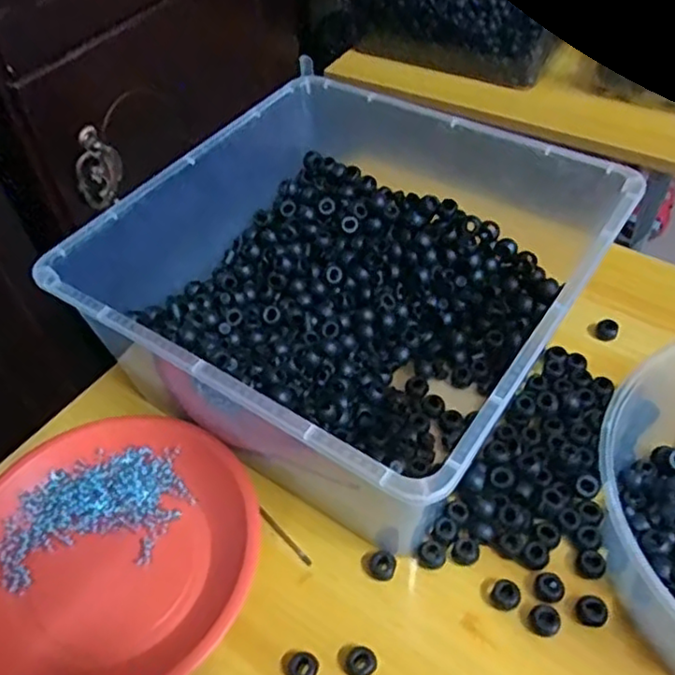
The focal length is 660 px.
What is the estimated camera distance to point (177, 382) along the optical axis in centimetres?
51.5

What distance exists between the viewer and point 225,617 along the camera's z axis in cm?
38.5

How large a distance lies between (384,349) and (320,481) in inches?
4.85

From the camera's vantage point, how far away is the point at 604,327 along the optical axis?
53.0 cm

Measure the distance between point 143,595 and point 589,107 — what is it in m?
0.703

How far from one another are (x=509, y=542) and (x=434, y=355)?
156mm

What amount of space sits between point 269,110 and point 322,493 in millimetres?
306

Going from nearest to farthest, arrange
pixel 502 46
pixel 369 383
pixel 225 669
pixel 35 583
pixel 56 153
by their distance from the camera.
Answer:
pixel 225 669 < pixel 35 583 < pixel 369 383 < pixel 56 153 < pixel 502 46

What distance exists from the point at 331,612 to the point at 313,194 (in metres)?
0.337

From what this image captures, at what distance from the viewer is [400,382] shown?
50.8 centimetres

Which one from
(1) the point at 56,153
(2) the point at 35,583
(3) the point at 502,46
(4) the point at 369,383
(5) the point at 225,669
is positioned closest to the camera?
(5) the point at 225,669

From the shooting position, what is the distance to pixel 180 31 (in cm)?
63.5

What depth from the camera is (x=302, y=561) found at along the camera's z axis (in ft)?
1.402

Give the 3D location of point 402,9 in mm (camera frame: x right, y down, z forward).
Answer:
(78, -393, 787)

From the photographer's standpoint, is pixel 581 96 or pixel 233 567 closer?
pixel 233 567

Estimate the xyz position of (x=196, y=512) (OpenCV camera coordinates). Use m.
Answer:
(-0.097, 0.120, 0.450)

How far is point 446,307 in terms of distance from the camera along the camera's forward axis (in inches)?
21.09

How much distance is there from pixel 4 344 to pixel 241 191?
30.8 cm

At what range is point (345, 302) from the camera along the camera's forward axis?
535 mm

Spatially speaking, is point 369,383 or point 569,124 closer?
point 369,383

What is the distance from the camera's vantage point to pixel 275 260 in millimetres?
538

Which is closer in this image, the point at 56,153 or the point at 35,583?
the point at 35,583

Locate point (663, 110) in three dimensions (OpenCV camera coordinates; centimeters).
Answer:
(36.6, -25.4, 73.6)
